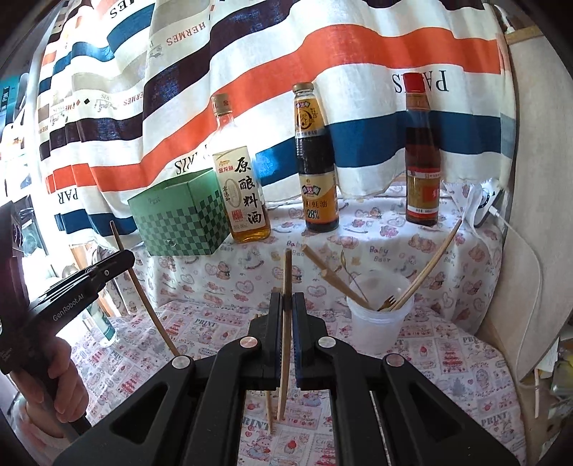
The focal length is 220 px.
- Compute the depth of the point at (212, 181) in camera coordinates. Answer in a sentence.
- The point at (212, 181) has a depth from the camera of 37.4 centimetres.
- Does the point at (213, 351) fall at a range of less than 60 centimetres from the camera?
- Yes
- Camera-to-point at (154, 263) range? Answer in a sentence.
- Relative to the camera, the point at (154, 263) sits at a depth of 44.0 centimetres.
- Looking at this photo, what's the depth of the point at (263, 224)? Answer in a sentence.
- The distance between the camera and the point at (263, 224) comes out to 37.5 centimetres.
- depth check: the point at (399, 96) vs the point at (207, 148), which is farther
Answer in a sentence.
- Seen from the camera, of the point at (399, 96) and the point at (207, 148) the further one is the point at (207, 148).
